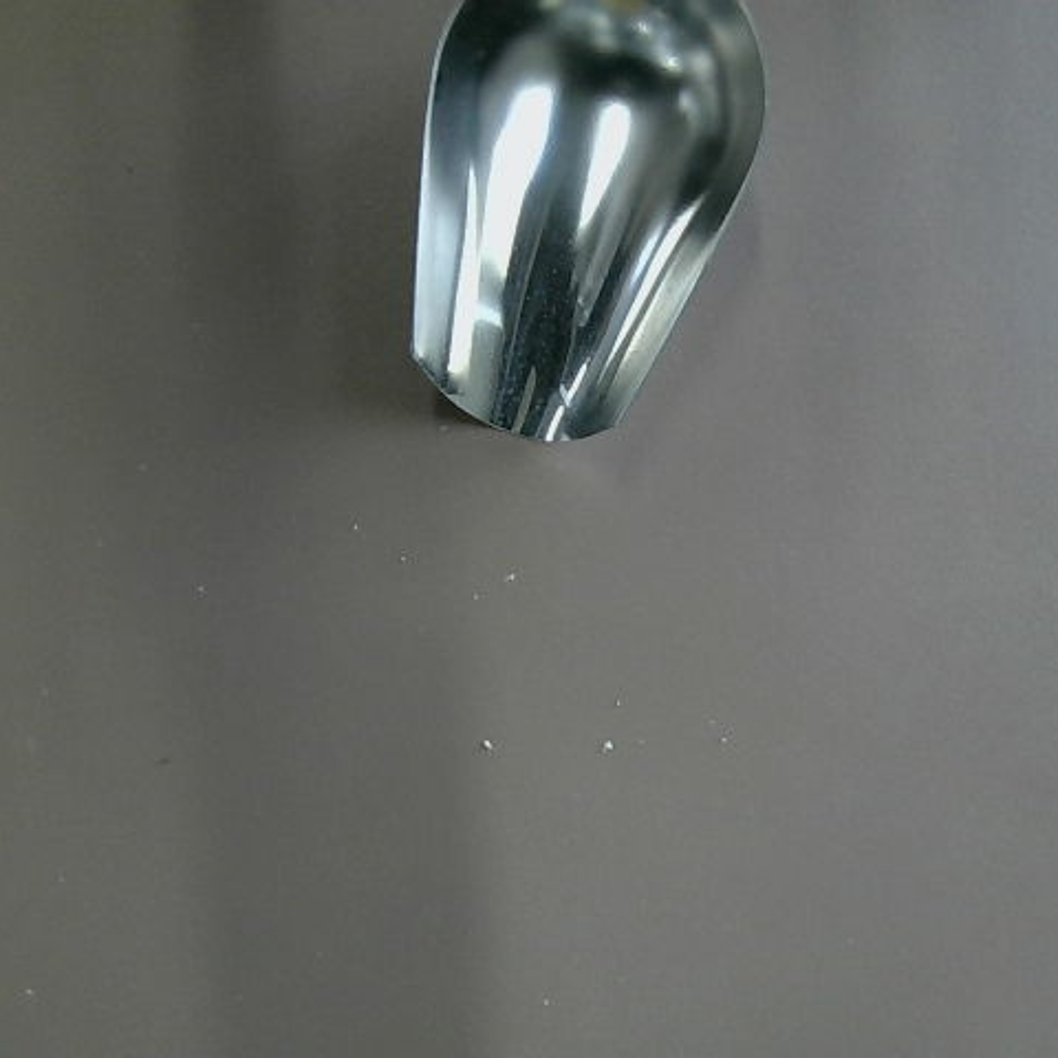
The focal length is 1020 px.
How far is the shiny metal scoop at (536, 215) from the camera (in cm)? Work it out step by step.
Actual size: about 9.2 cm
Edges: (417, 209), (725, 225)
Size in the image = sqrt((725 - 417)^2 + (225 - 209)^2) = 308 px
Distance from the camera = focal length * actual size / size in the image = 1020 * 9.2 / 308 = 30.5 cm
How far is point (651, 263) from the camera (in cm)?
30.7
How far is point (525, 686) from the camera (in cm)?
33.7
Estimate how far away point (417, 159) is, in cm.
33.4
